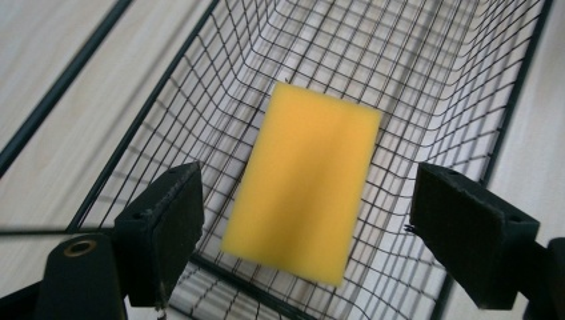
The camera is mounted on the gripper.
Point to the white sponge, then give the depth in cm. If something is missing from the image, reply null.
null
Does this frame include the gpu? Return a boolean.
False
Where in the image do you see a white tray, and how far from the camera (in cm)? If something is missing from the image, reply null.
null
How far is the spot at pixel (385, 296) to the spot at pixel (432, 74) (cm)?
16
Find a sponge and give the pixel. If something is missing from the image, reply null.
(303, 182)
